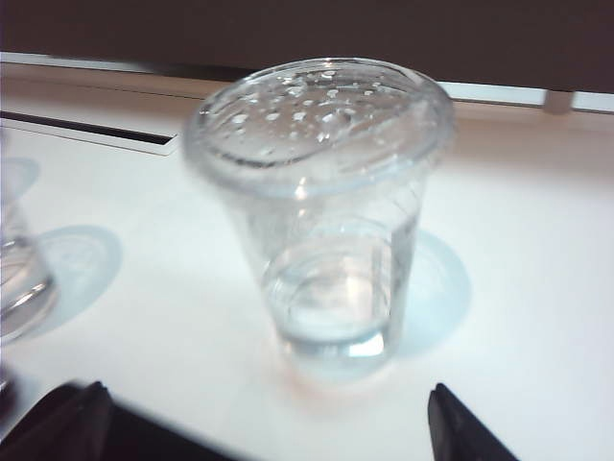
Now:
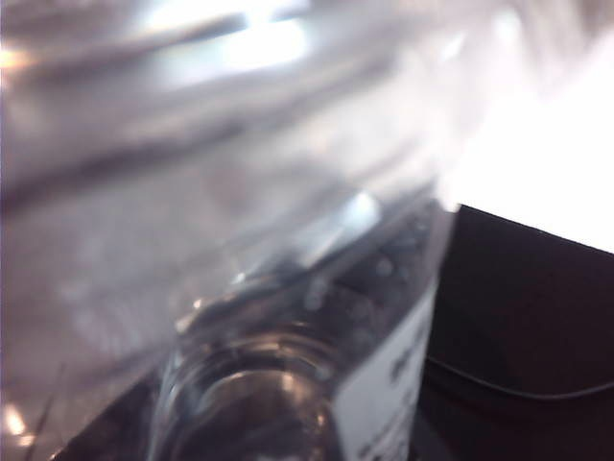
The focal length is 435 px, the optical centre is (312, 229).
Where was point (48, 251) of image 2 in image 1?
out of view
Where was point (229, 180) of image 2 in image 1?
out of view
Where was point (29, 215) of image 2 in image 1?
out of view
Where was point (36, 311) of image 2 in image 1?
out of view
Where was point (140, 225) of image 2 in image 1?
out of view
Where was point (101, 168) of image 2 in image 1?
out of view
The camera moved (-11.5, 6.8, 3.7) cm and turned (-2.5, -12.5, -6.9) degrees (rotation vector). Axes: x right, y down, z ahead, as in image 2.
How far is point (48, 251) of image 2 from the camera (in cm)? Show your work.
In image 1: out of view, so can't triangulate
Estimated depth ≈ 18.8 cm
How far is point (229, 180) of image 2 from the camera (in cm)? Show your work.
In image 1: out of view, so can't triangulate
Estimated depth ≈ 21.6 cm
